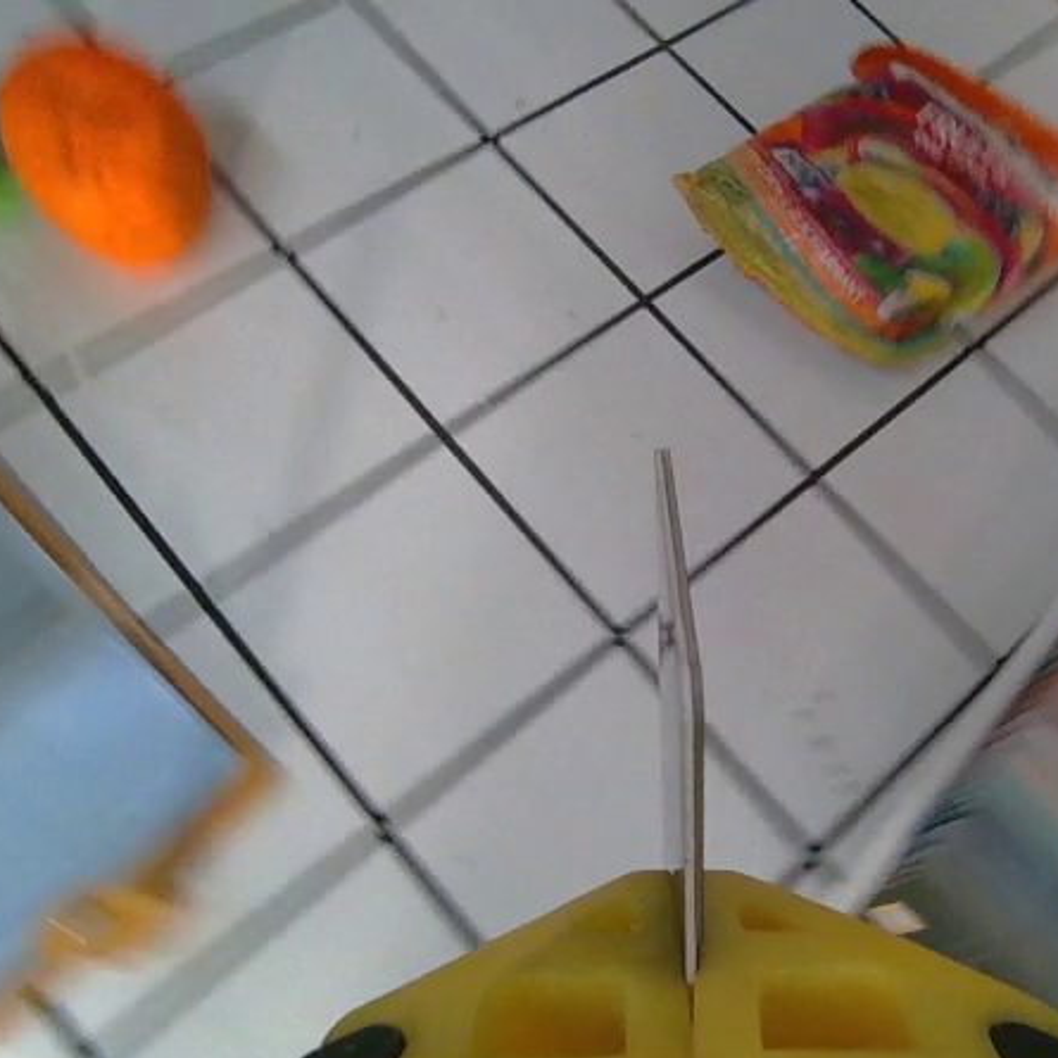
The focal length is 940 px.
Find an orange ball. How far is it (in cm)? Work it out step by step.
Pixel: (105, 148)
Endpoints: (42, 211), (170, 83)
Span in pixels = sqrt((170 - 42)^2 + (211 - 83)^2) = 181 px
Real span ≈ 6.1 cm
Depth = focal length * real span / span in pixels = 940 * 6.1 / 181 = 31.7 cm
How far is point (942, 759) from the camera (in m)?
0.331
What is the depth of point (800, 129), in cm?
37.4
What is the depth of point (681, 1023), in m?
0.063
